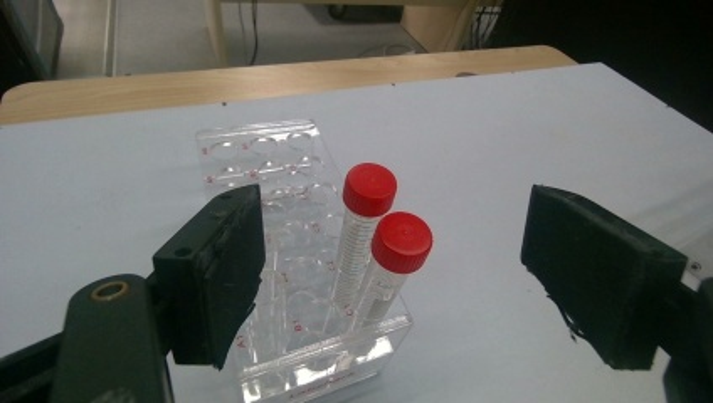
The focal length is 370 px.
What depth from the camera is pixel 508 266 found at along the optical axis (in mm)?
288

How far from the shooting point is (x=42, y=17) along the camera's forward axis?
1330 millimetres

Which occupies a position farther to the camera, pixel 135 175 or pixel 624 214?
pixel 624 214

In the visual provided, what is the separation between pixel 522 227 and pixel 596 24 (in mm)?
1112

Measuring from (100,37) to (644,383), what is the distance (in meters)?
2.17

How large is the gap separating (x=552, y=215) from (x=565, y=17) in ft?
4.61

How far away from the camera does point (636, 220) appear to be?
1.138 feet

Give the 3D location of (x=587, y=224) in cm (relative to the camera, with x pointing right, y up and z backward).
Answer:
(4.9, -0.5, -7.7)

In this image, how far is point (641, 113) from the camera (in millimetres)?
498

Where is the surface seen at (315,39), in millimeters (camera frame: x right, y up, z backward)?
(-220, 877, -1964)

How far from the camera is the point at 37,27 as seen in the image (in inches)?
49.59

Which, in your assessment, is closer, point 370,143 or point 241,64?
point 370,143

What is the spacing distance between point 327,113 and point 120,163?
196 millimetres

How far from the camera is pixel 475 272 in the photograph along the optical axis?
279 millimetres

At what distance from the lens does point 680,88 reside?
0.90 meters

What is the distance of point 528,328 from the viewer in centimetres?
25.4

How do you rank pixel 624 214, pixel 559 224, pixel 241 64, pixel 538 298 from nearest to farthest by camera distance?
pixel 559 224 < pixel 538 298 < pixel 624 214 < pixel 241 64

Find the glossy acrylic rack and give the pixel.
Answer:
[278, 168]
